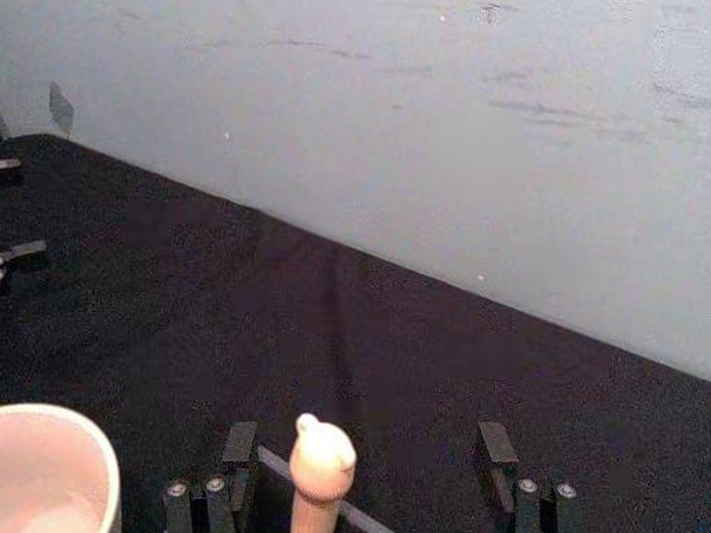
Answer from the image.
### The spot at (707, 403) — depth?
0.353 meters

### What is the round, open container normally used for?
Holding drinks or small items

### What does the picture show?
A robot gripper's view of a black-covered surface against a pale grey wall, with a pale pinkish cup-like container at the lower left and a peach-coloured, rounded-top object between the gripper jaws.

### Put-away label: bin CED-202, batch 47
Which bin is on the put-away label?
The bin on the label is CED-202.

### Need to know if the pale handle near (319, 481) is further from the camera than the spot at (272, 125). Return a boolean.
false

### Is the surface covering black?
Yes, it is black.

